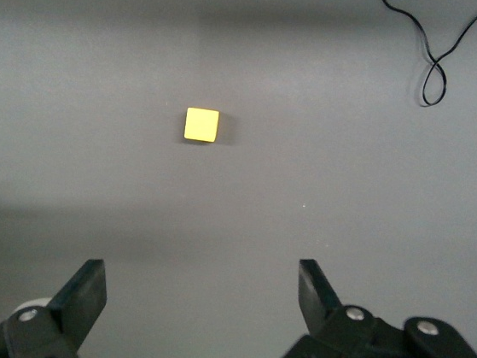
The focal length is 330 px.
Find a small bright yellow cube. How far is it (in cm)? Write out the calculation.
Position in the image: (202, 120)
Endpoints: (199, 140), (203, 109)
Size in the image = sqrt((203 - 199)**2 + (140 - 109)**2) = 31 px
Actual size ~ 5.1 cm
Depth = focal length * actual size / size in the image = 330 * 5.1 / 31 = 54.3 cm
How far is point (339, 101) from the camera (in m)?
0.574
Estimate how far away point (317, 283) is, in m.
0.125
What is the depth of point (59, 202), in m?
0.614
